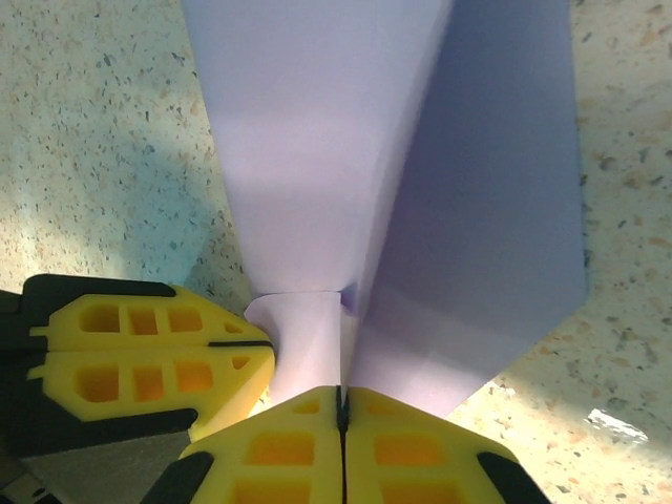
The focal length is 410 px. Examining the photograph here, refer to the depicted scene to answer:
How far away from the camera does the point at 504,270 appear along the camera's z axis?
9.5 centimetres

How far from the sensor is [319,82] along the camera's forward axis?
110 mm

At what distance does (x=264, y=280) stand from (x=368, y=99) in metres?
0.066

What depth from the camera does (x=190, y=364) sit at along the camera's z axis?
4.55 inches

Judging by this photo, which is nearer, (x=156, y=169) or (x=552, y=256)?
(x=552, y=256)

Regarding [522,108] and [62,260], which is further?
[62,260]

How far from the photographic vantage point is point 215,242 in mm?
145

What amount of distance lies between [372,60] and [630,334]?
0.085m

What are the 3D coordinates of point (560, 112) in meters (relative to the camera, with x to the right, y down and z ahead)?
(0.046, -0.029, 0.084)

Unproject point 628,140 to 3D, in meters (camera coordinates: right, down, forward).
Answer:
(0.057, -0.023, 0.080)

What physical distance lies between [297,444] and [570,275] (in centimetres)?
6.7

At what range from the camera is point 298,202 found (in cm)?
12.2

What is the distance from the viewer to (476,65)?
0.291ft

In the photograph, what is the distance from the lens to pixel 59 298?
112mm

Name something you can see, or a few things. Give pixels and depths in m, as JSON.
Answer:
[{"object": "paper", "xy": [315, 137], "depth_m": 0.115}]

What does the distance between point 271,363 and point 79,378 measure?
5.4 centimetres

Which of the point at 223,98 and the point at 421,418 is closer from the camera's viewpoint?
the point at 421,418

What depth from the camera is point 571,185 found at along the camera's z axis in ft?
0.280
